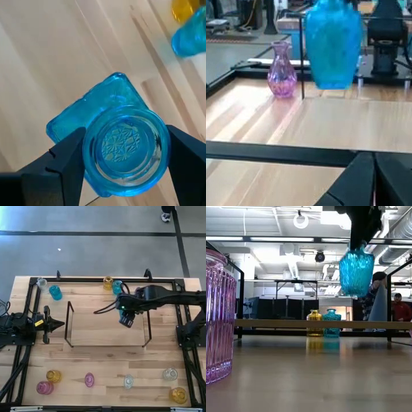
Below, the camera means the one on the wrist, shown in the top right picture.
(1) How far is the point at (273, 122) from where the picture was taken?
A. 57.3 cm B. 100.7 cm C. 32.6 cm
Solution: A. 57.3 cm
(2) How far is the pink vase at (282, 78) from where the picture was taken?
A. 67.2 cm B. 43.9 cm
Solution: A. 67.2 cm
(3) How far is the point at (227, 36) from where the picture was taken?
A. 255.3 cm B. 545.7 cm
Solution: B. 545.7 cm
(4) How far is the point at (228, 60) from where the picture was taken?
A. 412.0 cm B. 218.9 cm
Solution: A. 412.0 cm
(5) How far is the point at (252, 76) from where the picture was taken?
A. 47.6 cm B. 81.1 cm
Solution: B. 81.1 cm
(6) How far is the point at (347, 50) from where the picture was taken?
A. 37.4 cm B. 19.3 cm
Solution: A. 37.4 cm
